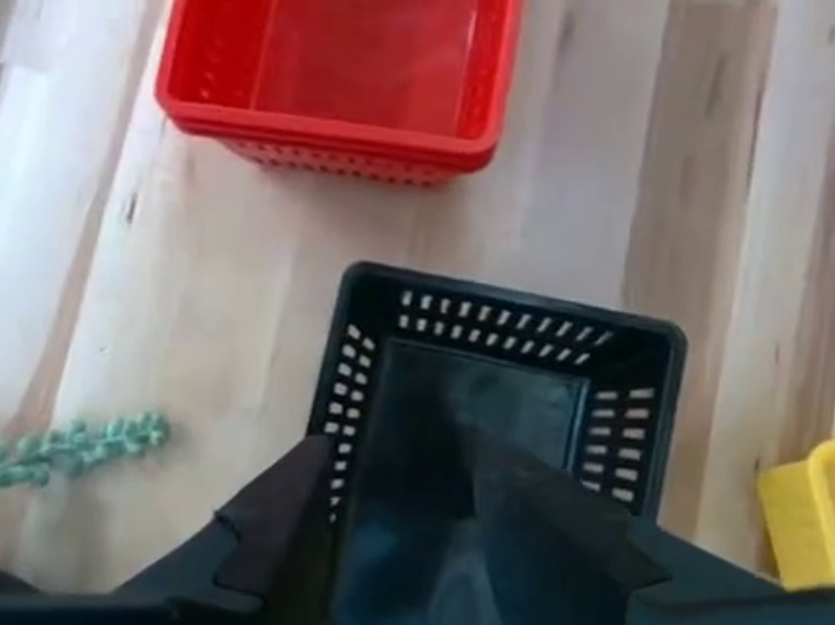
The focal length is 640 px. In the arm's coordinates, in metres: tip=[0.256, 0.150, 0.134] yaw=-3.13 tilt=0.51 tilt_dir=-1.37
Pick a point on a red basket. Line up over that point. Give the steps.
Red basket: pixel (341, 86)
Spot straight below the gripper: (418, 458)
Gap right in the image ~ -0.030 m
Gap up in the image ~ 0.156 m
Image right, in the arm's axes = (cos(yaw), sin(yaw)) = (cos(-3.13), sin(-3.13)) = (-1.000, -0.012)
Image up, in the arm's axes = (-sin(yaw), cos(yaw)) = (0.012, -1.000)
Move = gap right * image right + gap up * image up = -0.030 * (-1.000, -0.012) + 0.156 * (0.012, -1.000) = (0.032, -0.156) m
New position = tip + move = (0.256, 0.150) + (0.032, -0.156) = (0.288, -0.006) m
Length of the move = sqrt(0.032**2 + (-0.156)**2) = 0.159 m
Already lined up (within 0.02 m)? 0.159 >= 0.02, so no
